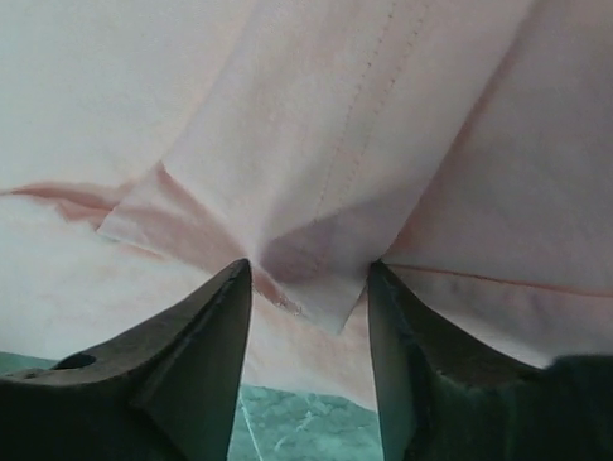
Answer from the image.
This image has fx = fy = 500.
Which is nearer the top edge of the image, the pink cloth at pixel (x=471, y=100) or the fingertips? The pink cloth at pixel (x=471, y=100).
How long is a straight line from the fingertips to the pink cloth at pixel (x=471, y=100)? 6.8cm.
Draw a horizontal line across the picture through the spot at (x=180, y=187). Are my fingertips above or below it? Below.
